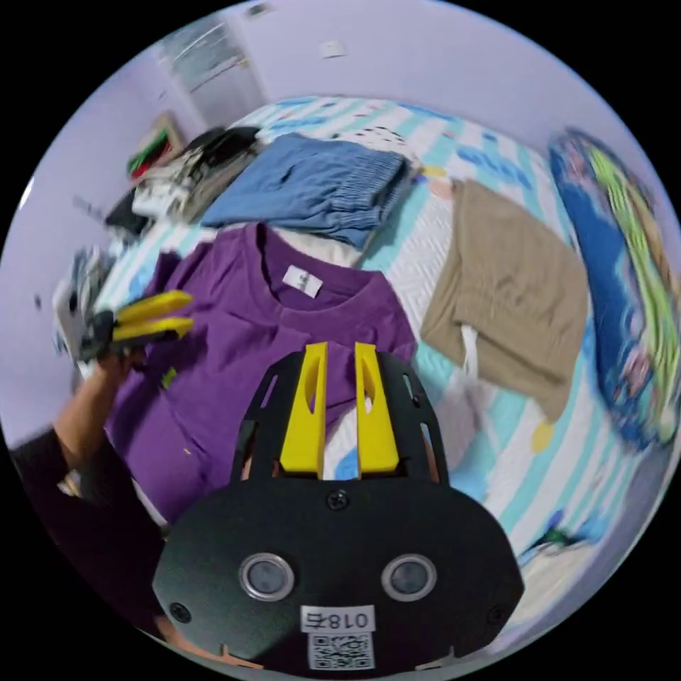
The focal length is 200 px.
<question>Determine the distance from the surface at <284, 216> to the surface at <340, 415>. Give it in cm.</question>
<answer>28.8</answer>
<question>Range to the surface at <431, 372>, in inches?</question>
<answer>9.4</answer>
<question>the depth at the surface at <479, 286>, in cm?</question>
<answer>19.5</answer>
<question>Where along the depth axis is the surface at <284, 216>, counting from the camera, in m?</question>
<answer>0.247</answer>
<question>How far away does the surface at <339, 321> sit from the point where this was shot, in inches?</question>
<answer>9.9</answer>
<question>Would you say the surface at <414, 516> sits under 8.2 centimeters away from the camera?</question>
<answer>yes</answer>
